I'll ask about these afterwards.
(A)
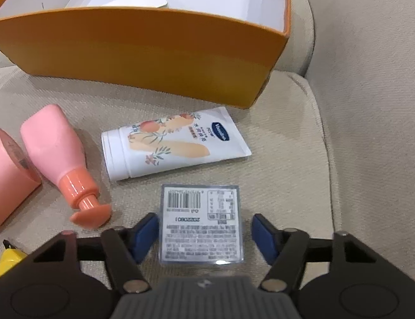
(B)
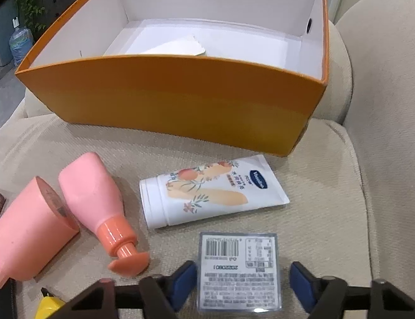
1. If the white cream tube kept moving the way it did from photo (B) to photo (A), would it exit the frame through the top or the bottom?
the top
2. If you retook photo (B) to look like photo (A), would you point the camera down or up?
down
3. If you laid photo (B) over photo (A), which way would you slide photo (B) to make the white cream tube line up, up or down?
up
